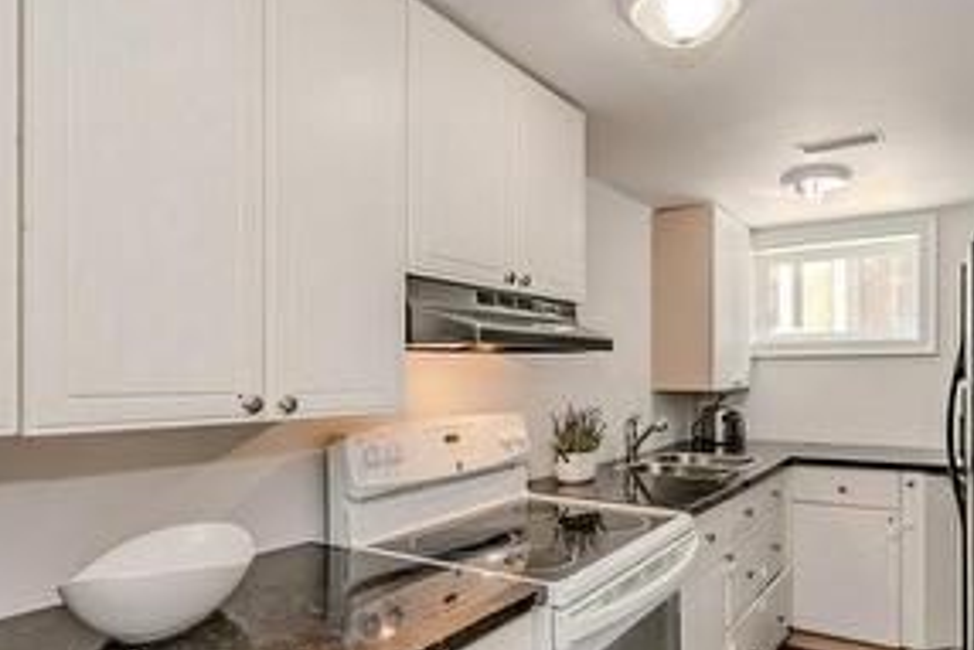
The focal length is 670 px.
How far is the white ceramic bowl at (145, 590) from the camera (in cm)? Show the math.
Edges: (81, 622), (252, 536)
Physical size: about 31.1 cm
Size in the image = sqrt((252 - 81)^2 + (622 - 536)^2) = 191 px
Depth = focal length * physical size / size in the image = 670 * 31.1 / 191 = 109.1 cm
